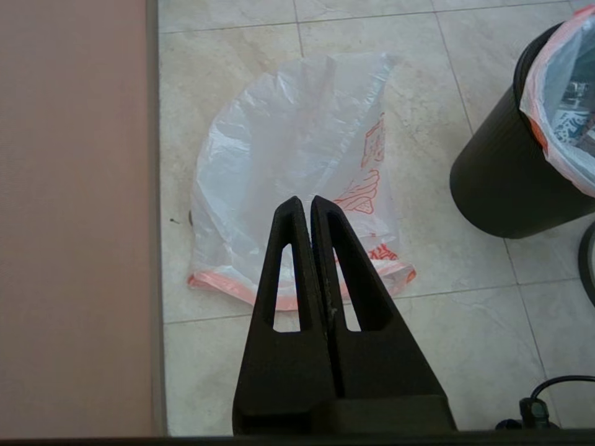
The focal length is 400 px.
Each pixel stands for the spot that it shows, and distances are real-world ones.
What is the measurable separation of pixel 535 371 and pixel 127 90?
78.9 cm

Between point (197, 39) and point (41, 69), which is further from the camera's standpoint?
point (197, 39)

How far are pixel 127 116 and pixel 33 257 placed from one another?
343 millimetres

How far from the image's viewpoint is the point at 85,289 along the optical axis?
1.278 feet

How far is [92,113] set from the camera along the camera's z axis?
45.5cm

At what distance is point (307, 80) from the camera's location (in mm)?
524

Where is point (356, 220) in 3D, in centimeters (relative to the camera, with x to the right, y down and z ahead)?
(9.4, -0.5, 67.0)

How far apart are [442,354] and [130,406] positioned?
487 mm

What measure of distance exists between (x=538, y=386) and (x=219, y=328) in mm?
526

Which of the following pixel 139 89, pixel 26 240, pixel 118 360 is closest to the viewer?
pixel 26 240

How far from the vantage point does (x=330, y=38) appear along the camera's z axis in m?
0.917

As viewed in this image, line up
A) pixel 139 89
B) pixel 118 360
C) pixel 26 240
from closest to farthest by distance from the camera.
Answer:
pixel 26 240 → pixel 118 360 → pixel 139 89

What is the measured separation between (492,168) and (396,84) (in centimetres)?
33.9

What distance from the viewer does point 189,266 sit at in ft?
2.252

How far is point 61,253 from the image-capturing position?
0.349m

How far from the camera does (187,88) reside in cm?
84.2

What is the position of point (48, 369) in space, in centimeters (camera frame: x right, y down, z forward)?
(-20.2, 11.8, 30.9)

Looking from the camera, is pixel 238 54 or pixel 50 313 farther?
pixel 238 54

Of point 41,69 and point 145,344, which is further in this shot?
point 145,344

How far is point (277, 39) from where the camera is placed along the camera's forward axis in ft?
2.978

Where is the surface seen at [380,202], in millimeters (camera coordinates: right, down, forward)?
(139, -35, 701)

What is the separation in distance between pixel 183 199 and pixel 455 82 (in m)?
0.625

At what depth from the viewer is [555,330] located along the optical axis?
70.2 centimetres
